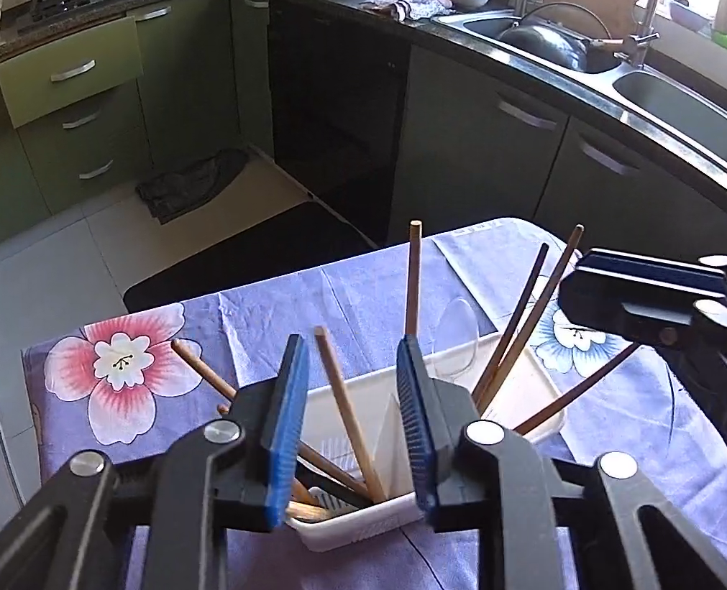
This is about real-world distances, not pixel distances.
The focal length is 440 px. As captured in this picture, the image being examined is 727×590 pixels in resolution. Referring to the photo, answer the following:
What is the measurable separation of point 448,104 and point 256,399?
0.925 metres

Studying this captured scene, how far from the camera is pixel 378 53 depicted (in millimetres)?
951

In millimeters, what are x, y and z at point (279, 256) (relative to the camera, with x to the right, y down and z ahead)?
(-277, -124, 1440)

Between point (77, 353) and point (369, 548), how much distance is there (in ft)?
1.061

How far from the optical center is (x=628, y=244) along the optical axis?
2.372 feet

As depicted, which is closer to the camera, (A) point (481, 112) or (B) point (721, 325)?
(B) point (721, 325)

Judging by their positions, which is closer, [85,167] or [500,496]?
[500,496]

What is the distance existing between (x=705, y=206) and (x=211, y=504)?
2.586 ft

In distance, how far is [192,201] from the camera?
1.610 meters

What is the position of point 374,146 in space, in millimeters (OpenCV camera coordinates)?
(31, -404, 1159)

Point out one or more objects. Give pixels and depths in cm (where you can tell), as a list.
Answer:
- white holder [513, 399]
- pale chopstick [348, 418]: 19.9 cm

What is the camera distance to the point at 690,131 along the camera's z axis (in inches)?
31.65

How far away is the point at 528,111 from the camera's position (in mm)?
747

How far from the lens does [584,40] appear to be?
861 millimetres

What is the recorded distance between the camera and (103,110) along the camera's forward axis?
49.33 inches

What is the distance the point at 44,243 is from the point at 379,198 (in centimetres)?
132.2

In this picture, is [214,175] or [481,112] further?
[214,175]

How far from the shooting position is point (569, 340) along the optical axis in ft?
1.397
